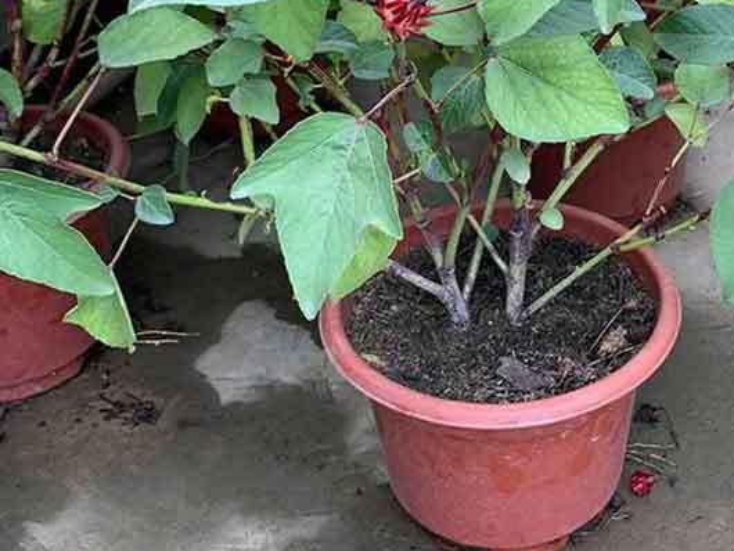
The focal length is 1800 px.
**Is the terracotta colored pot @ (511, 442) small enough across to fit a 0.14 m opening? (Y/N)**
N

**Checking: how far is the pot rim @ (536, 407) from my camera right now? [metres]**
The pot rim @ (536, 407) appears at a camera distance of 1.52 m.

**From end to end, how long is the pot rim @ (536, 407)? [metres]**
The overall length of the pot rim @ (536, 407) works out to 0.29 m.

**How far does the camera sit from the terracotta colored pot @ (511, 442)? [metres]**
Along the camera's viewing axis, the terracotta colored pot @ (511, 442) is 1.58 m out.

